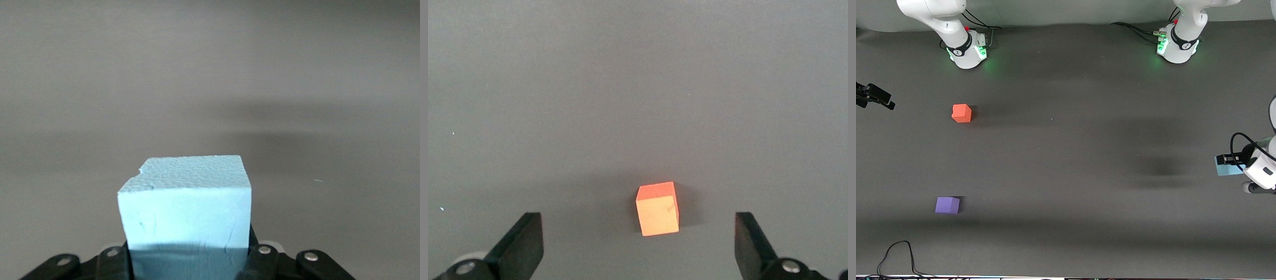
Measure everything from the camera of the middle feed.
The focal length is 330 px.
What gripper opening do I need for the orange block near <657, 208>?
66 mm

Need depth of the orange block near <657, 208> from the camera.
528 mm

